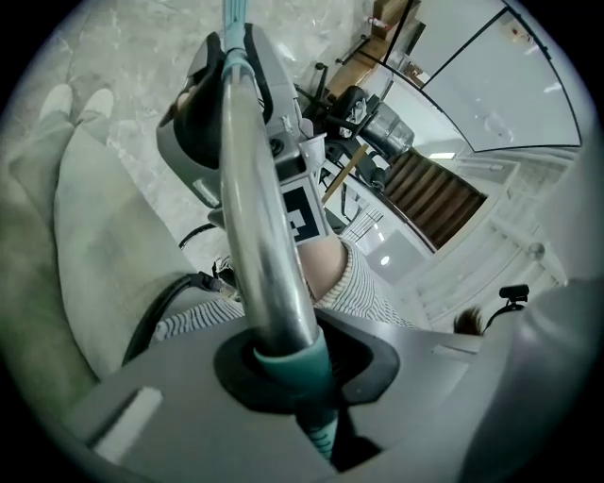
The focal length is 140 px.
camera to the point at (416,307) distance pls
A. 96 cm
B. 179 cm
B
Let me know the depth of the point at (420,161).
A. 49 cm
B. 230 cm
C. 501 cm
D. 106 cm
B
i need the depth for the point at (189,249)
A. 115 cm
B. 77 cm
A
